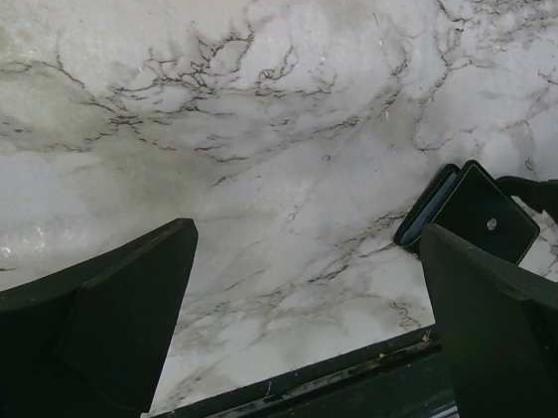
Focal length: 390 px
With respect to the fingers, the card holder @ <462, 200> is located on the right.
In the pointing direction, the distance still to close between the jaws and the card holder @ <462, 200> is 8.8 cm.
